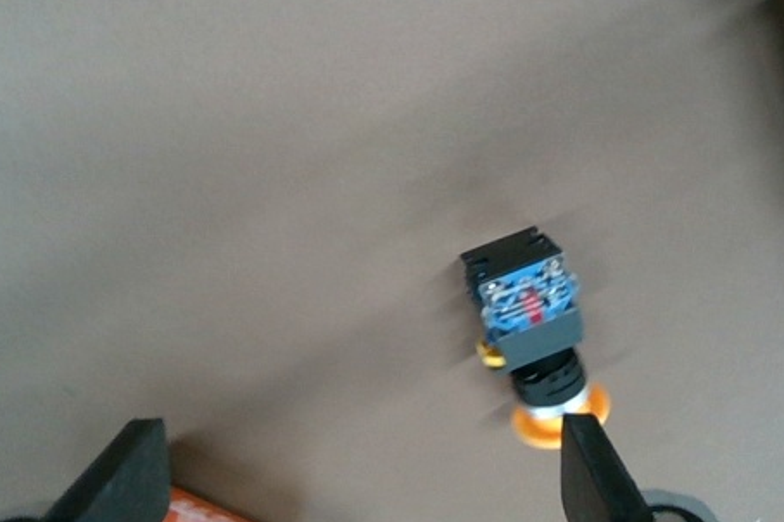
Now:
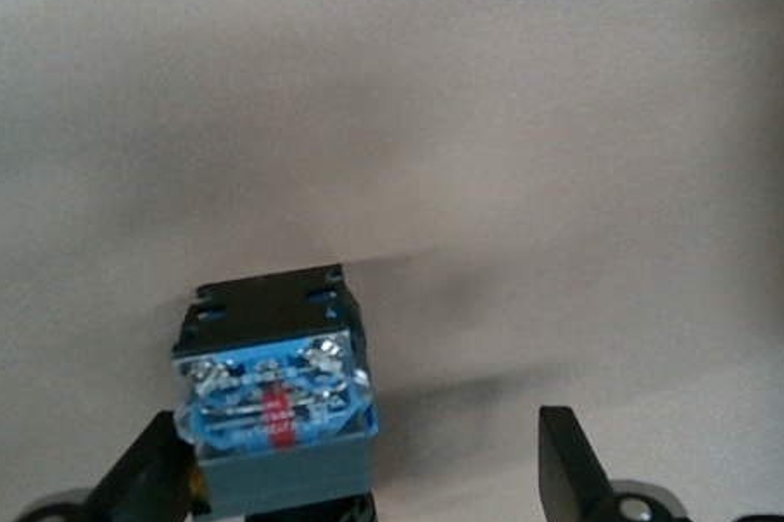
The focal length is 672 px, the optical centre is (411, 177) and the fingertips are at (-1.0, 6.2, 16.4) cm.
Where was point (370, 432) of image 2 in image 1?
[580, 306]
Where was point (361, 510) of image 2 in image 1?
[577, 357]
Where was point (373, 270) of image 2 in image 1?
[555, 223]
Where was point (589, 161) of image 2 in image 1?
[662, 136]
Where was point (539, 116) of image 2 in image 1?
[630, 117]
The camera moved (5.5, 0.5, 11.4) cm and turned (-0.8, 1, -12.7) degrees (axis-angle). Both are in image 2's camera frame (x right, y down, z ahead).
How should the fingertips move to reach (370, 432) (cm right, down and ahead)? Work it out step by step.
Same point in image 1: (580, 306)
Lens distortion: small
Without the rotation = (580, 306) rotated by (0.8, -1, 12.7) degrees = (536, 328)
Disparity in x = 536 − 370 = 166 px
Pixels from centre = 536 − 411 = 125 px
Depth = (focal length × move right − pixels from centre × move ahead) / disparity = (672 × 5.5 − 125 × 11.4) / 166 = (3696 − 1425) / 166 = 2271 / 166 = 13.7 cm
Right of the camera = (x − centre x) × depth / focal length = (370 − 411) × 13.7 / 672 = -0.8 cm
Down from the camera = (y − centre y) × depth / focal length = (432 − 177) × 13.7 / 672 = 5.2 cm
From the fingertips = (right, down, depth) − fingertips = (-0.8, 5.2, 13.7) − (-1.0, 6.2, 16.4) = (0.2, -1.0, -2.7) cm
Is that point where the fingertips would close? maybe
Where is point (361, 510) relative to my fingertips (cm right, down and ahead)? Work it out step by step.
Same point in image 1: (577, 357)
Lens distortion: small
Without the rotation = (577, 357) rotated by (0.8, -1, 12.7) degrees = (522, 377)
Disparity in x = 522 − 361 = 161 px
Pixels from centre = 522 − 411 = 111 px
Depth = (focal length × move right − pixels from centre × move ahead) / disparity = (672 × 5.5 − 111 × 11.4) / 161 = (3696 − 1265.4) / 161 = 2430.6 / 161 = 15.1 cm
Right of the camera = (x − centre x) × depth / focal length = (361 − 411) × 15.1 / 672 = -1.1 cm
Down from the camera = (y − centre y) × depth / focal length = (510 − 177) × 15.1 / 672 = 7.5 cm
From the fingertips = (right, down, depth) − fingertips = (-1.1, 7.5, 15.1) − (-1.0, 6.2, 16.4) = (-0.1, 1.3, -1.3) cm
Is that point where the fingertips would close? maybe
